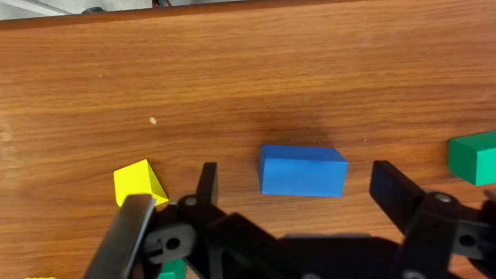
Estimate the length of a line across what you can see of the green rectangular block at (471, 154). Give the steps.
Actual size: about 4.0 cm
Edge pixels: (471, 134), (471, 184)
Apparent size = 184 - 134 = 50 px
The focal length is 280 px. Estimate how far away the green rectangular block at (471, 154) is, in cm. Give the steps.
Distance = focal length * actual size / apparent size = 280 * 4.0 / 50 = 22.4 cm
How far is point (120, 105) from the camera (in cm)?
21.5
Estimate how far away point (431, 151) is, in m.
0.238
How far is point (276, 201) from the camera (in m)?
0.247
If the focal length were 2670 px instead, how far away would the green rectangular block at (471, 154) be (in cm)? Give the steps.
Distance = focal length * actual size / apparent size = 2670 * 4.0 / 50 = 213.6 cm
